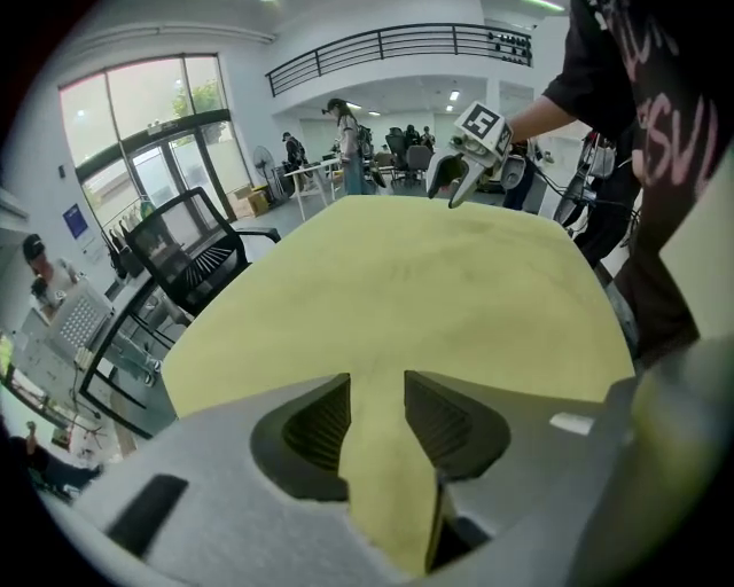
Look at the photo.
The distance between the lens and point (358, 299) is 9.2 inches.
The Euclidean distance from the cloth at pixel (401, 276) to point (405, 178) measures 154.7 inches.
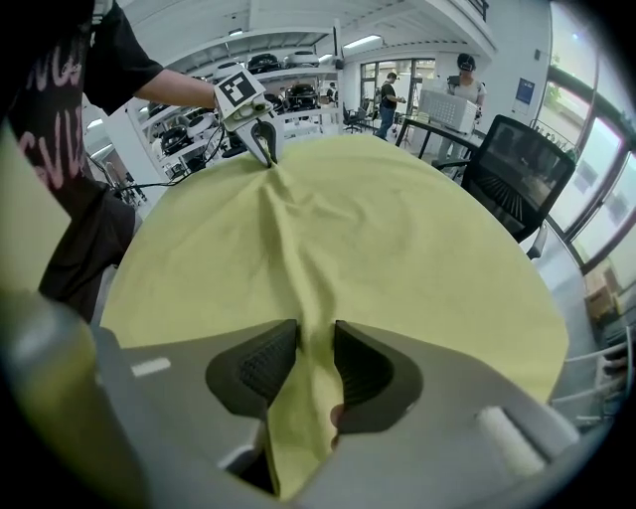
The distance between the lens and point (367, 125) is 160.1 inches.
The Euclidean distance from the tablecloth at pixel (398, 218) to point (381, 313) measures 5.0 inches.
